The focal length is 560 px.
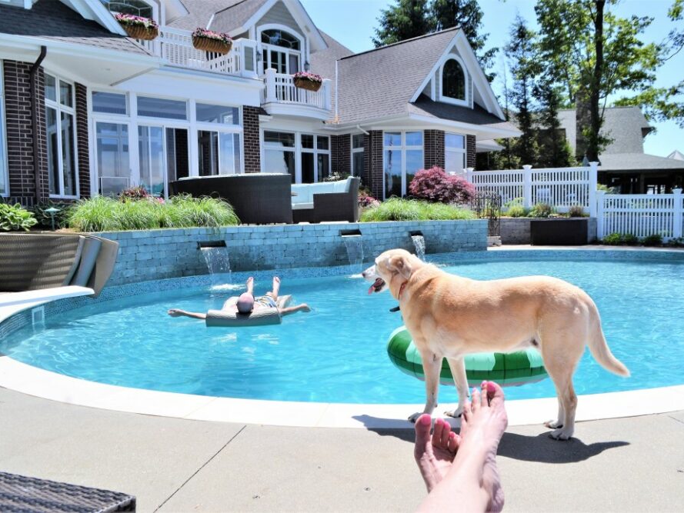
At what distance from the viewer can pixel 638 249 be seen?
48.6ft

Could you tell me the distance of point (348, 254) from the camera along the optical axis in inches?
487

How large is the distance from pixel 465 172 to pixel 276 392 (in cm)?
1663

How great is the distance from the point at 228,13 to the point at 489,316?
65.0 ft

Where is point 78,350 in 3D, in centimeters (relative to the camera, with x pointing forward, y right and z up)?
(586, -274, -98)

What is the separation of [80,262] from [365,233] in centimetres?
727

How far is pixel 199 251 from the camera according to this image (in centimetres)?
1027

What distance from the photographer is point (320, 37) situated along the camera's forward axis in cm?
2037

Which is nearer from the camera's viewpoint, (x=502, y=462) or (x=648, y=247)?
(x=502, y=462)

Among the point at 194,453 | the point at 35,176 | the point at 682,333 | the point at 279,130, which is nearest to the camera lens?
the point at 194,453

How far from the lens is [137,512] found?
7.05ft

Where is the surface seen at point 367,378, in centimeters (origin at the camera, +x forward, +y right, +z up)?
(503, 23, -110)

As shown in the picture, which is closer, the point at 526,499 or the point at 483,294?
the point at 526,499

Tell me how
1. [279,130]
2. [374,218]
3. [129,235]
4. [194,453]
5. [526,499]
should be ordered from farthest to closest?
[279,130], [374,218], [129,235], [194,453], [526,499]

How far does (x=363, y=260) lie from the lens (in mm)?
12691

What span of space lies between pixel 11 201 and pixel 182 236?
12.0 feet

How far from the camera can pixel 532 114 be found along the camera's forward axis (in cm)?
3154

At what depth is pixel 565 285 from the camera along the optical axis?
9.30ft

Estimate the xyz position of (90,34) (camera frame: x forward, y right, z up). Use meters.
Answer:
(12.10, -5.41, 4.78)

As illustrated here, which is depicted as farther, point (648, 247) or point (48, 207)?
point (648, 247)

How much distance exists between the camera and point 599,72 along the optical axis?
25582 millimetres

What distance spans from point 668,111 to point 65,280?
26.4 metres

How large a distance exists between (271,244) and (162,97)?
22.6ft
